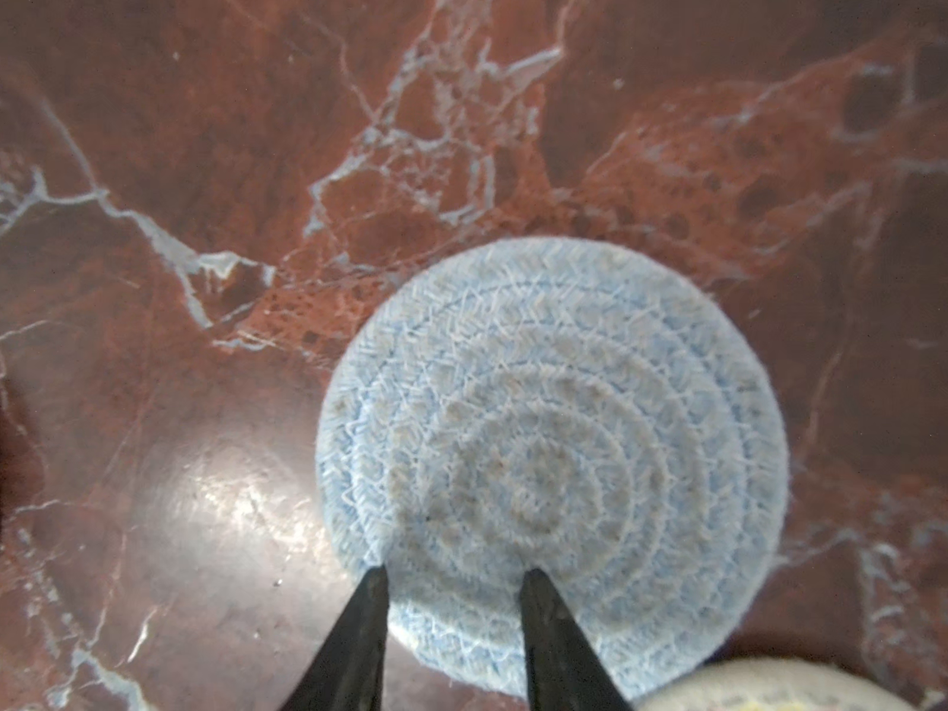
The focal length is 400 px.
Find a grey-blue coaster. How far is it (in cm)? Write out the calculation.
Location: (553, 443)
Edge pixels: (315, 451), (789, 483)
Apparent span = √((789 − 315)² + (483 − 451)²) = 475 px
Real span ≈ 10.7 cm
Distance from the camera = focal length × real span ÷ apparent span = 400 × 10.7 ÷ 475 = 9.0 cm
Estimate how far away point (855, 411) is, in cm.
9.0
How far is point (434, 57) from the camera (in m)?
0.09
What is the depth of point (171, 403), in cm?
10.3
